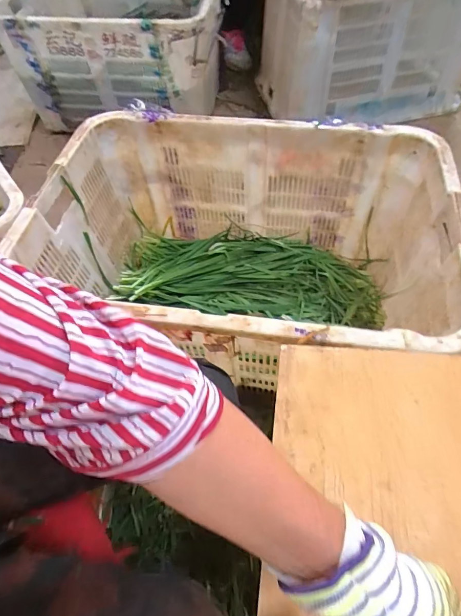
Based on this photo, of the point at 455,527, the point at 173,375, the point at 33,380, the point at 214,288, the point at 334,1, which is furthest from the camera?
the point at 334,1

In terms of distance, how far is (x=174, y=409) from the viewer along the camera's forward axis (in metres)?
0.192

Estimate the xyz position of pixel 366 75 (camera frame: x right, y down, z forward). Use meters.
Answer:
(0.399, -0.676, 1.092)

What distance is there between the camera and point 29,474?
31.3 cm

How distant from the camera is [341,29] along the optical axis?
3.209 feet

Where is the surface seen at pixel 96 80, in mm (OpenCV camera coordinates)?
(-428, -722, 1207)

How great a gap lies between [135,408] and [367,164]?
0.675 meters

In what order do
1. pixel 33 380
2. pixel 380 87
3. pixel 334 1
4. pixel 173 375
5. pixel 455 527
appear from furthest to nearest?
pixel 380 87, pixel 334 1, pixel 455 527, pixel 173 375, pixel 33 380

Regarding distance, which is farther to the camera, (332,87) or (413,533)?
(332,87)

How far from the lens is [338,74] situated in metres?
1.096

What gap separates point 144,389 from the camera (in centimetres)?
19.0

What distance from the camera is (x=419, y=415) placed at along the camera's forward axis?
0.361 metres

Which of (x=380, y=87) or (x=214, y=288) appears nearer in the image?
(x=214, y=288)

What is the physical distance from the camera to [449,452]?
337 millimetres

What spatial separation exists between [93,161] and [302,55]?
0.729m

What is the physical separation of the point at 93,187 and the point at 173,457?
0.792 metres

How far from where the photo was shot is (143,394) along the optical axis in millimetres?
189

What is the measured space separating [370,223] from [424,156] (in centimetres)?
18.1

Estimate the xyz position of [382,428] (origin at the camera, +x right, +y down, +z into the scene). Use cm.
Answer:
(15.5, 12.3, 35.8)

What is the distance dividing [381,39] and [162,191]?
72.6 cm

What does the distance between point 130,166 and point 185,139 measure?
156 millimetres

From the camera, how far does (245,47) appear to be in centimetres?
139.0

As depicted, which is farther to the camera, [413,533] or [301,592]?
[413,533]
